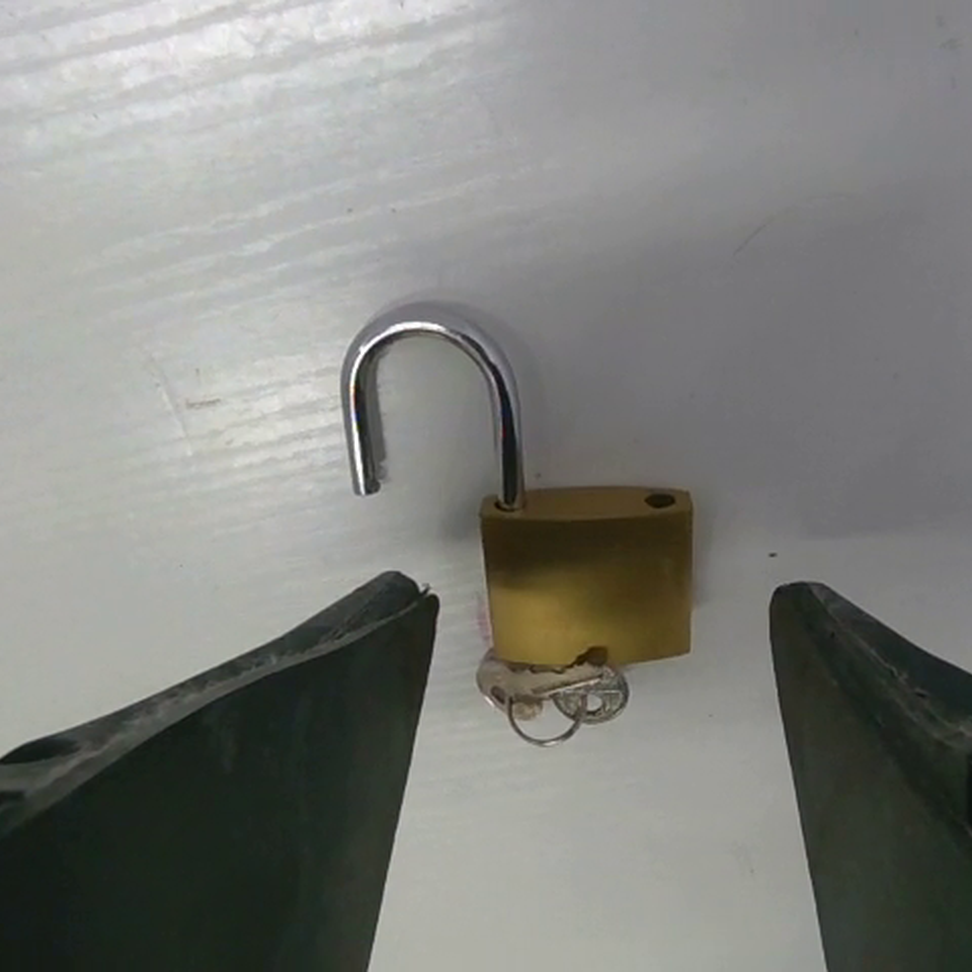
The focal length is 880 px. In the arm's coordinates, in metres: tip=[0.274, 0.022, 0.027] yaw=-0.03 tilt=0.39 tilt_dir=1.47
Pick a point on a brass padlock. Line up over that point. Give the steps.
Brass padlock: at (588, 574)
Where the gripper would land: (597, 560)
Gap right in the picture ≈ -0.002 m
Gap up in the picture ≈ -0.003 m
Picture right, in the arm's axes = (cos(yaw), sin(yaw)) = (cos(-0.03), sin(-0.03)) = (1.000, -0.030)
Picture up, in the arm's axes = (-sin(yaw), cos(yaw)) = (0.030, 1.000)
Move = gap right × picture right + gap up × picture up = -0.002 × (1.000, -0.030) + (-0.003) × (0.030, 1.000) = (-0.002, -0.003) m
Goal = tip + move = (0.274, 0.022) + (-0.002, -0.003) = (0.272, 0.019) m
Length of the move = √((-0.002)² + (-0.003)²) = 0.004 m
Lined up before moving (within 0.02 m)? 0.004 < 0.02, so yes
